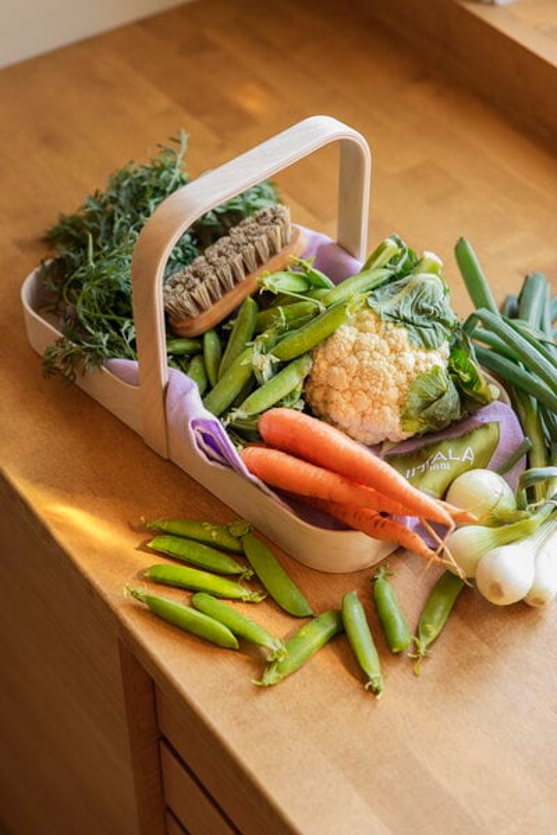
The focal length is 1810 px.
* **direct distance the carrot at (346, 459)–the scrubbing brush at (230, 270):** 0.7 feet
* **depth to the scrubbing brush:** 4.7 feet
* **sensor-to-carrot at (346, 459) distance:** 4.3 feet
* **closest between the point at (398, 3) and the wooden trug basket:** the wooden trug basket
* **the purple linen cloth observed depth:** 4.4 feet
